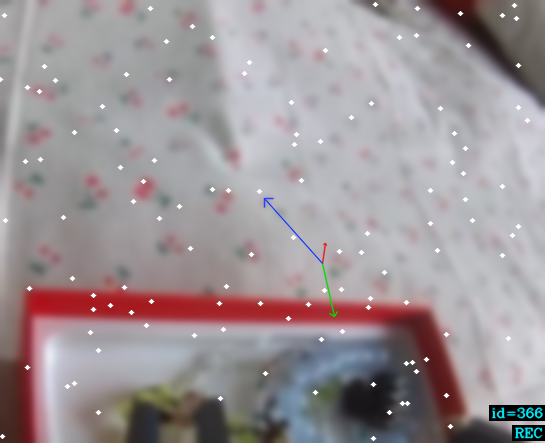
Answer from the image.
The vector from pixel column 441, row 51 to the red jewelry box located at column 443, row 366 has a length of 42.8 cm.
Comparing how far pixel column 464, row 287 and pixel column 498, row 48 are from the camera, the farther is pixel column 498, row 48.
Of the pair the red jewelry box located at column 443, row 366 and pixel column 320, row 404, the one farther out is the red jewelry box located at column 443, row 366.
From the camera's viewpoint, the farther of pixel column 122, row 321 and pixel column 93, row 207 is pixel column 93, row 207.
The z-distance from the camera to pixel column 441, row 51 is 53.3 cm.
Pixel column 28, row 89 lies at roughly 25.2 cm from the camera.
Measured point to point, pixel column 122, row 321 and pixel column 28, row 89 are 16.6 cm apart.
